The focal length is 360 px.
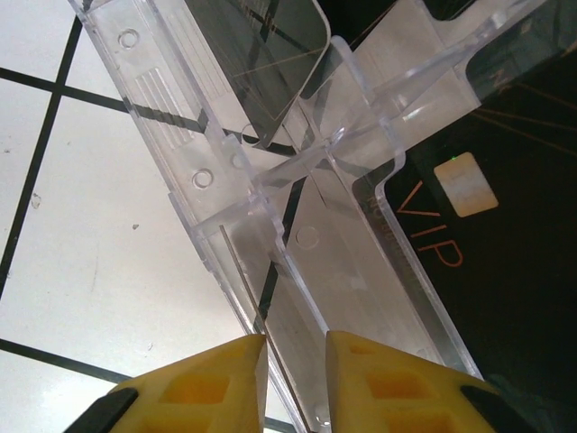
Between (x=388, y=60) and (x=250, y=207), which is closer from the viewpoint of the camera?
(x=388, y=60)

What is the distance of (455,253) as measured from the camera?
2.83 inches

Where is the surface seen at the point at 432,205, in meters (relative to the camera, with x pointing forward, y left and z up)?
(0.072, -0.029, 0.003)

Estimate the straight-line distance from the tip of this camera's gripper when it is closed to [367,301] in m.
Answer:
0.04

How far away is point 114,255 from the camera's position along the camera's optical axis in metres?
0.14

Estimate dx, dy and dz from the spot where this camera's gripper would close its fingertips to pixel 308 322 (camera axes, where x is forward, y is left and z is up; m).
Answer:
(0.039, -0.006, -0.004)

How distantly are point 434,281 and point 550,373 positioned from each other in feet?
0.08

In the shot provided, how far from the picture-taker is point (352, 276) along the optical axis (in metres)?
0.13

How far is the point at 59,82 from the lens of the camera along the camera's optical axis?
0.14 meters

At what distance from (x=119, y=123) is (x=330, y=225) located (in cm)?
9.0

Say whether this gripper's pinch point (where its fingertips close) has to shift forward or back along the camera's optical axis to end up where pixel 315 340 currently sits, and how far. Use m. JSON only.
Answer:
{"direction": "forward", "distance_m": 0.039}

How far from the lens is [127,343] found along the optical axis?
13.4 centimetres

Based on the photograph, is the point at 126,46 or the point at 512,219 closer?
the point at 512,219

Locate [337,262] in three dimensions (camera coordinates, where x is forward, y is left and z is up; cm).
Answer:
(13.0, -1.8, -1.5)

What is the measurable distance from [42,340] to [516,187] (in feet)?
0.53

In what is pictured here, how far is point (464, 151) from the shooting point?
0.06m

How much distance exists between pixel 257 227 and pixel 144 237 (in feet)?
0.14

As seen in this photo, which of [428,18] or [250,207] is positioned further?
[250,207]

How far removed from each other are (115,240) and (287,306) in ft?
0.23

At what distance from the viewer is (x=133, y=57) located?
13.7cm

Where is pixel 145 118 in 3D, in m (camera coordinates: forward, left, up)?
(0.136, 0.055, 0.039)

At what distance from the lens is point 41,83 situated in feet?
0.45

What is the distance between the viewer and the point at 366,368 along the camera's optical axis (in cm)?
7.1

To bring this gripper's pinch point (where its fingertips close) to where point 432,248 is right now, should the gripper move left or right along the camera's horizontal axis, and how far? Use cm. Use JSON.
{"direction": "right", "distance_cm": 2.9}

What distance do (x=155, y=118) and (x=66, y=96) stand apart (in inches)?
1.44
